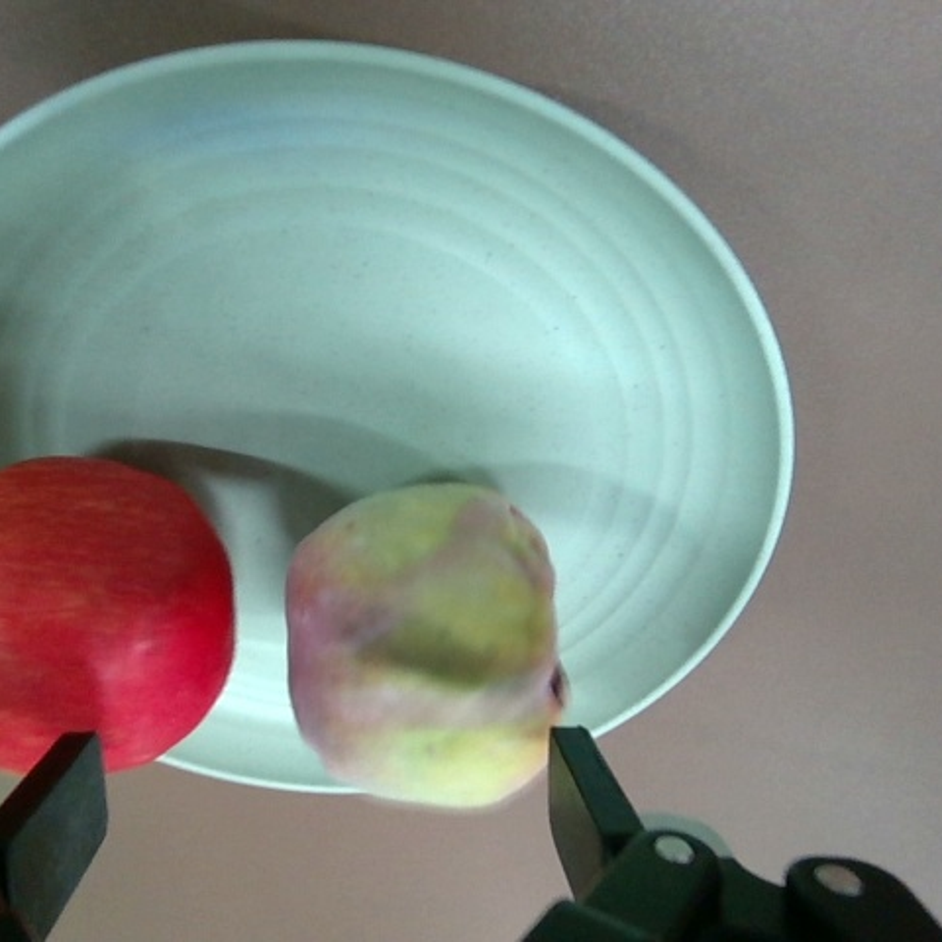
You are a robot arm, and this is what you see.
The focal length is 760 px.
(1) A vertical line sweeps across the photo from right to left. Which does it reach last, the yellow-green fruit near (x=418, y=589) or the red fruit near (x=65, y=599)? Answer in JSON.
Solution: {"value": "the red fruit"}
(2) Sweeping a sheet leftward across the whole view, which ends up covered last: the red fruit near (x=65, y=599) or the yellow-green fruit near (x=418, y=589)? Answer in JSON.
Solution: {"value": "the red fruit"}
